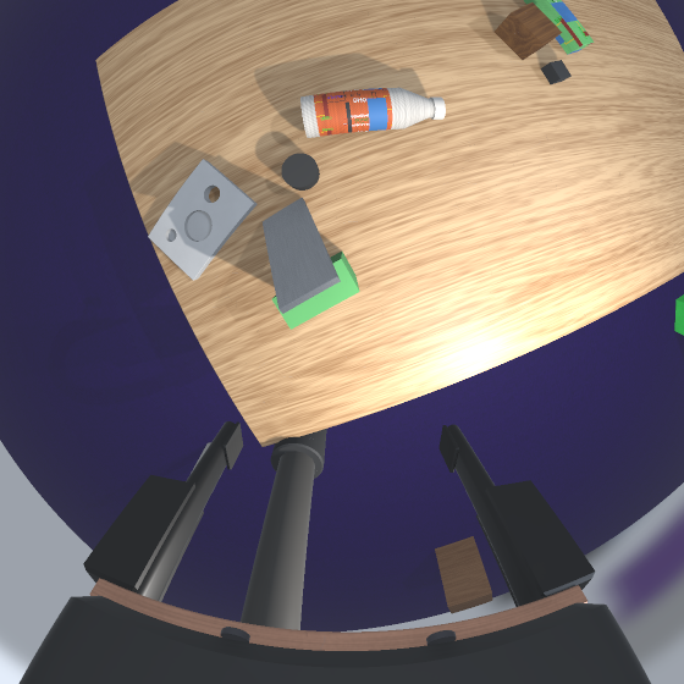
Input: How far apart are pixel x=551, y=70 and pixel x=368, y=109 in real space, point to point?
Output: 31 cm
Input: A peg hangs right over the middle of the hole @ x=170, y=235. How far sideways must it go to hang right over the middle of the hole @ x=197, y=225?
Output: 4 cm
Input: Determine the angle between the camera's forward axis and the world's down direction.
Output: 21°
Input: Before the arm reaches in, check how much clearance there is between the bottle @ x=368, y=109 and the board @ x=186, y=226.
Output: 10 cm
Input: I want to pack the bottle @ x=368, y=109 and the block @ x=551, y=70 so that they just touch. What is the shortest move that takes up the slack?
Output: 21 cm
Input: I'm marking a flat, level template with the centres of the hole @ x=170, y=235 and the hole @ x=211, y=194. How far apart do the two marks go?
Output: 8 cm
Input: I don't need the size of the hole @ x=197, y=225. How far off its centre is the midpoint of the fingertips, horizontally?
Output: 21 cm
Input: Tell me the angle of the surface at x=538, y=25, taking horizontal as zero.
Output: 0°
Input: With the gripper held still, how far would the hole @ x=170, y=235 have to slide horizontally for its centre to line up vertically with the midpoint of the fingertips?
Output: 25 cm
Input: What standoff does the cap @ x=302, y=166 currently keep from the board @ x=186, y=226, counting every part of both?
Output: 5 cm
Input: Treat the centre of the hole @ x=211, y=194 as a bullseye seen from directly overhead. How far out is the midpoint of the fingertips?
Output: 21 cm
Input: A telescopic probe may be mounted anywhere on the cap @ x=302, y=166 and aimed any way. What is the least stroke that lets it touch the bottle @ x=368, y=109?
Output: 2 cm
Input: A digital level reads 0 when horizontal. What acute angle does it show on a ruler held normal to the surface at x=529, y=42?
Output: 1°
